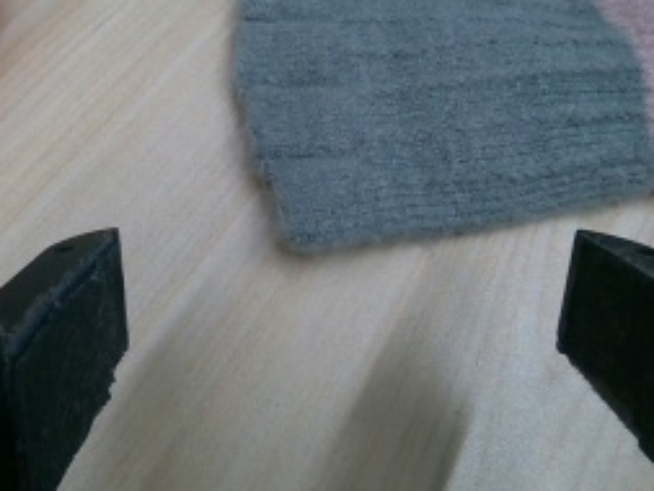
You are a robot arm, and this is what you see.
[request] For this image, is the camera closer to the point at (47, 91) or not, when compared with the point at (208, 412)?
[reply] no
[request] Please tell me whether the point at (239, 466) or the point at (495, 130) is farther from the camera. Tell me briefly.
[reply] The point at (495, 130), I'd say.
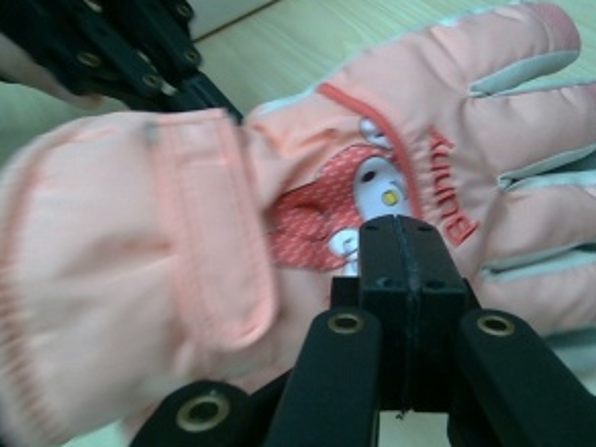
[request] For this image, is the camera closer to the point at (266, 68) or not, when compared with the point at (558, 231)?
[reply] no
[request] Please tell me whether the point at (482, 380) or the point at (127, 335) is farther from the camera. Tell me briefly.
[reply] The point at (127, 335), I'd say.
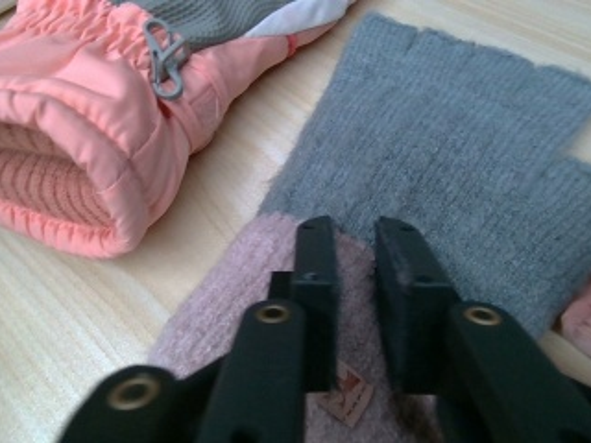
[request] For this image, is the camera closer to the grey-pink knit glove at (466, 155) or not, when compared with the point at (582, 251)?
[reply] no
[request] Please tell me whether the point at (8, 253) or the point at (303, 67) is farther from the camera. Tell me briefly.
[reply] The point at (303, 67), I'd say.
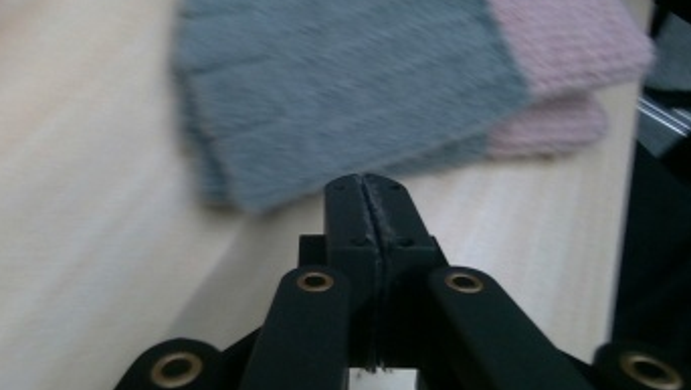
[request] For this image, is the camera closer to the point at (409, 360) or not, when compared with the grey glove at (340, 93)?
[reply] yes
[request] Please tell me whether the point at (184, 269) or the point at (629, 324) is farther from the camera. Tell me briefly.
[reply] The point at (629, 324), I'd say.
